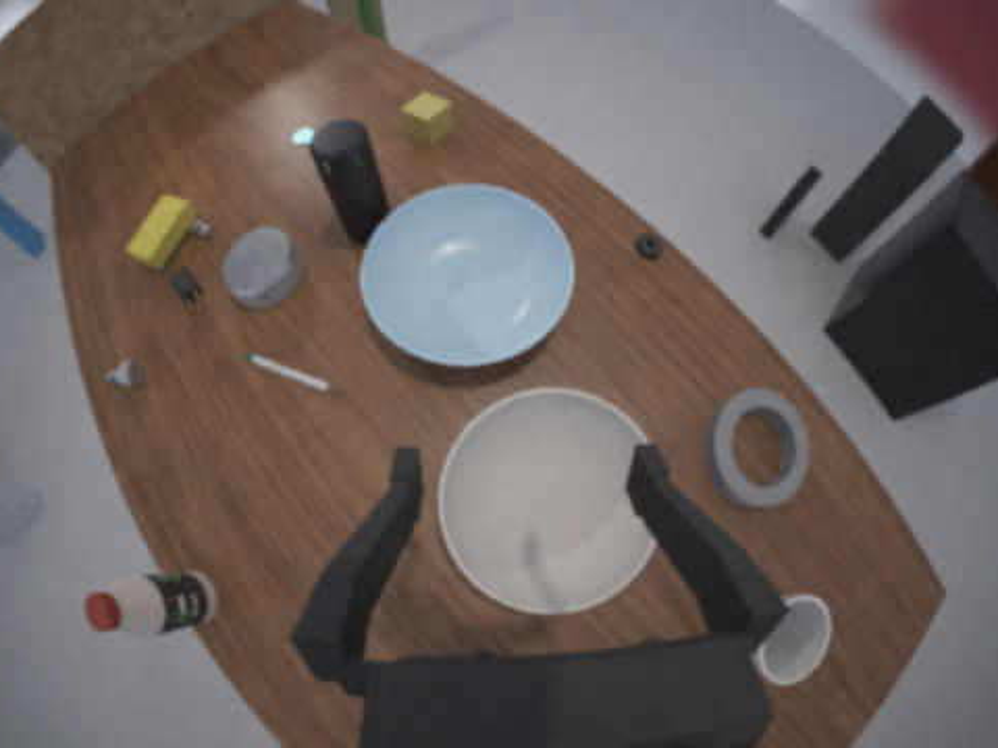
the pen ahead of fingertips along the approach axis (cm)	23.0
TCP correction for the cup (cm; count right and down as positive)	(24.5, 21.6)
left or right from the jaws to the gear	right
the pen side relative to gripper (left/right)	left
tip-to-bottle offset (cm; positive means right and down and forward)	(-26.7, 16.7, 1.7)
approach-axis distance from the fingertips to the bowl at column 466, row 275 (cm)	30.2
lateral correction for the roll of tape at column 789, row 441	right
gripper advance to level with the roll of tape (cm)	16.4
